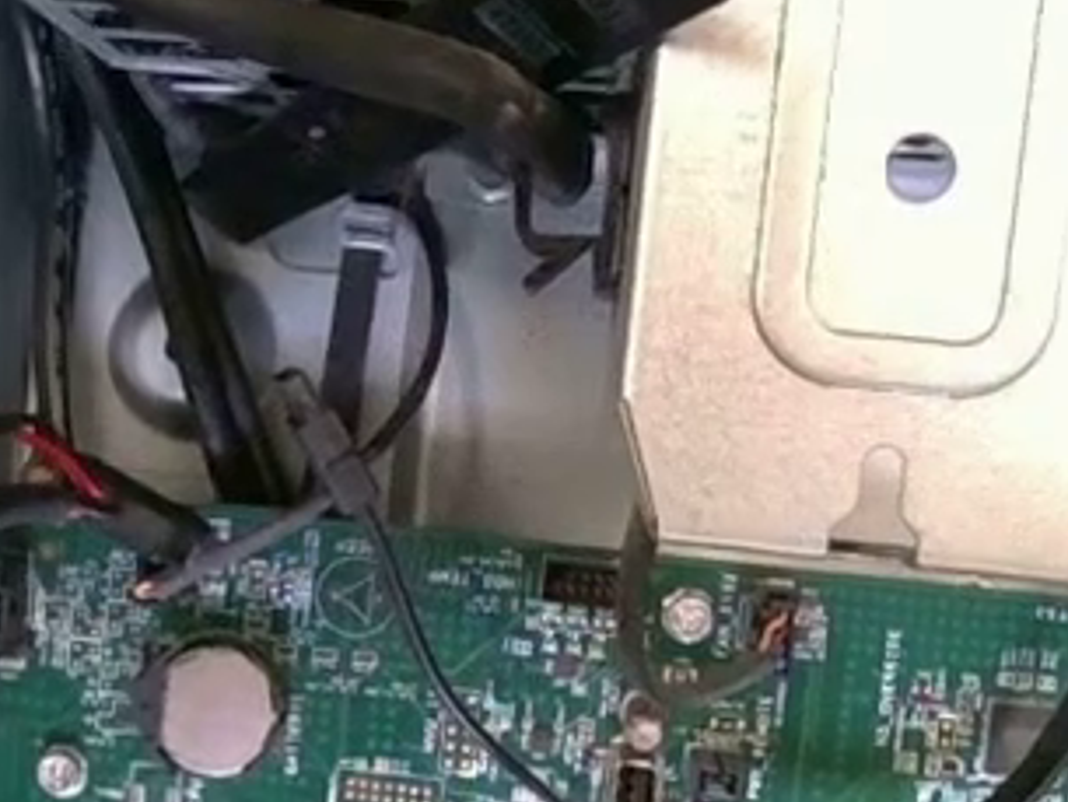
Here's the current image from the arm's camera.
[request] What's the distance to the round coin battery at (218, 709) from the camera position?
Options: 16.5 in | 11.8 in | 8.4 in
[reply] 8.4 in
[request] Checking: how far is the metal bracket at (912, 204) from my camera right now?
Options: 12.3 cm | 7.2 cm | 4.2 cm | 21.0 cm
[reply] 12.3 cm
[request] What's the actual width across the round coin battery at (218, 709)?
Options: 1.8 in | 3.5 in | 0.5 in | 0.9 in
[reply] 0.9 in
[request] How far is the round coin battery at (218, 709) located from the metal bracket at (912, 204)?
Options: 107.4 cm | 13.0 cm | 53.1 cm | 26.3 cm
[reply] 13.0 cm
